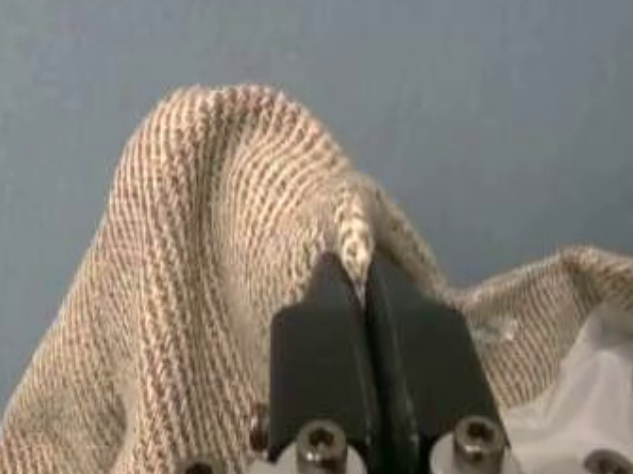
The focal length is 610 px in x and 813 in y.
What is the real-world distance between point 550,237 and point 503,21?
134 mm

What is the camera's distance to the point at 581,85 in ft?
1.51

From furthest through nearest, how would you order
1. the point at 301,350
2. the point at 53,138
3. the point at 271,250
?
the point at 53,138, the point at 271,250, the point at 301,350

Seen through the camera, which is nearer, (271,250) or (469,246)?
(271,250)

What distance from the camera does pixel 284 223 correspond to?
16.0 centimetres

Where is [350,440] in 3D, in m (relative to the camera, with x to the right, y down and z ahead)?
(0.005, 0.024, 0.097)

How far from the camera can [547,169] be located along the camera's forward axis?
472mm

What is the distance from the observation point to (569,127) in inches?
18.43

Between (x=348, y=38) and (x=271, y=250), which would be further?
(x=348, y=38)

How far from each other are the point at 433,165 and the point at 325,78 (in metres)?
0.09

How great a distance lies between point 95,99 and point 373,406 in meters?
0.34

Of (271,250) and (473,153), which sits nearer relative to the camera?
(271,250)

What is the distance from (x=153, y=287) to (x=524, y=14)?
0.35 meters

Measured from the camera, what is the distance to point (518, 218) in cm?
47.8

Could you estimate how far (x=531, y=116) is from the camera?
45.9 cm

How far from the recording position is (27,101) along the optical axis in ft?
1.26

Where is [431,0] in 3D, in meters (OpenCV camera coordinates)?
(0.077, -0.118, 0.423)

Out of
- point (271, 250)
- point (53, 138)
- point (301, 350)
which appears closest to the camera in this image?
point (301, 350)

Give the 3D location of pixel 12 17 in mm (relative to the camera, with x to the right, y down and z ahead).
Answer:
(-184, -99, 373)

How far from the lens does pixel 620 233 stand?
0.50 m

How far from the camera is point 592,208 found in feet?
1.61

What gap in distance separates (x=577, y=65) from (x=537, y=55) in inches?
1.28

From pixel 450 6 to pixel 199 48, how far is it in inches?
6.68
